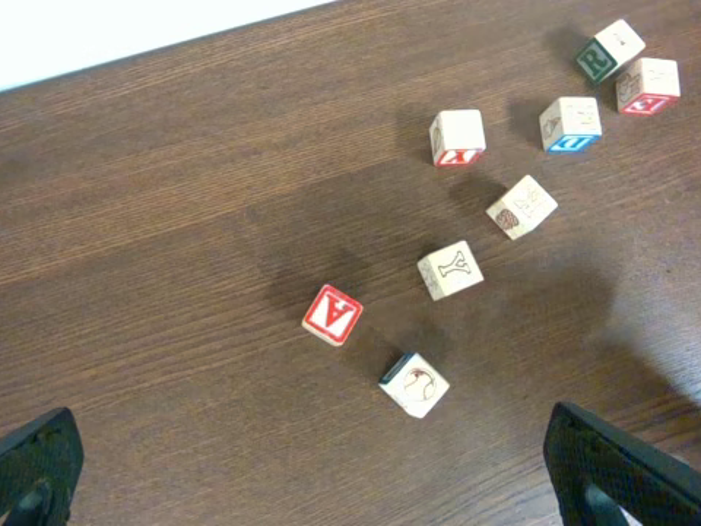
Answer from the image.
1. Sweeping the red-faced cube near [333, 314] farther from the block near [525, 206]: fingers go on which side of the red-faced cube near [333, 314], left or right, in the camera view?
Right
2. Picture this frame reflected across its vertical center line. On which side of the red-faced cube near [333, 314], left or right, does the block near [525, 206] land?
Left
